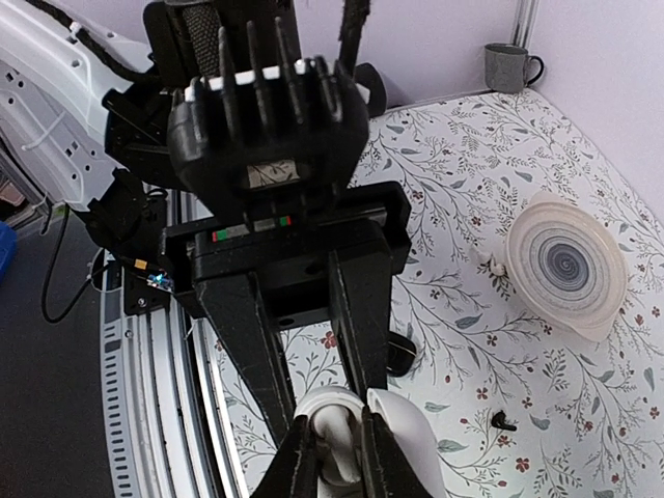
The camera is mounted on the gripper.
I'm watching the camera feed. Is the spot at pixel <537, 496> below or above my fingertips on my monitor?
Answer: Below.
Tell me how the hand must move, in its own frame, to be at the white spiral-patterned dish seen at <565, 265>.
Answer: 30.0 cm to the right, 9.9 cm down, 27.9 cm forward.
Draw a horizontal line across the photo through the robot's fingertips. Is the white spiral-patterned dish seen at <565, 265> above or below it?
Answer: Above.
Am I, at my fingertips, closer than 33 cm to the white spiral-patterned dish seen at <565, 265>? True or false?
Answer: False.
